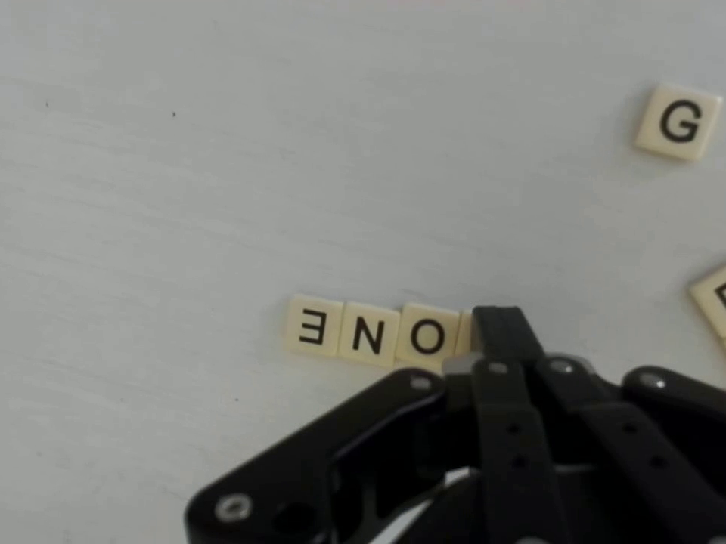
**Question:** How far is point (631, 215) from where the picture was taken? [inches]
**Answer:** 6.4 inches

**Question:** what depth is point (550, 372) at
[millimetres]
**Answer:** 123 millimetres

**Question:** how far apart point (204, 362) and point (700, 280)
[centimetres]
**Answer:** 16.5 centimetres

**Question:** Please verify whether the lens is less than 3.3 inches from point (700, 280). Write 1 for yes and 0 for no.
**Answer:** 0

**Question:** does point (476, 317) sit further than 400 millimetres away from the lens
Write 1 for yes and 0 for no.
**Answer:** 0

